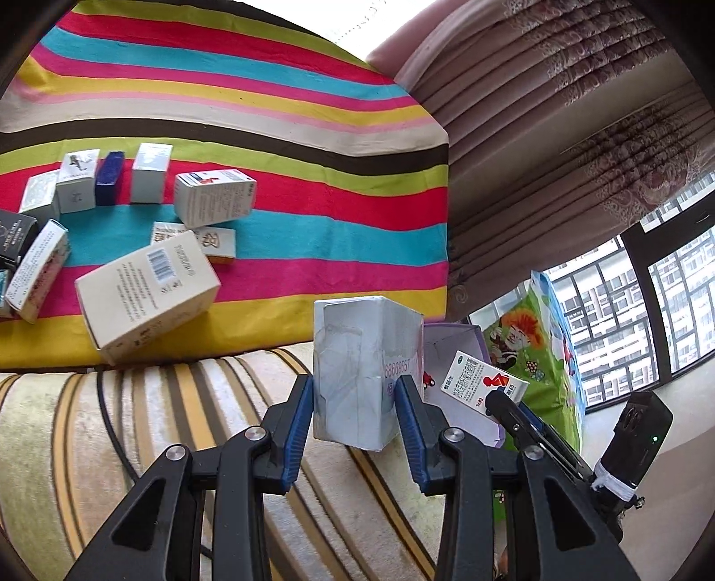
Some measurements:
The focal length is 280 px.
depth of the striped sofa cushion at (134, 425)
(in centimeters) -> 10.1 centimeters.
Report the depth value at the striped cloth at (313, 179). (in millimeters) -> 356 millimeters.
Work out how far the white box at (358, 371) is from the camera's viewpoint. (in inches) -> 4.2 inches.
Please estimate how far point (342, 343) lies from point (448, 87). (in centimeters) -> 64.3 centimeters.
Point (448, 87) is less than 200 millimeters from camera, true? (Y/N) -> N.
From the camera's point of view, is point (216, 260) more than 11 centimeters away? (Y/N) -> Y.
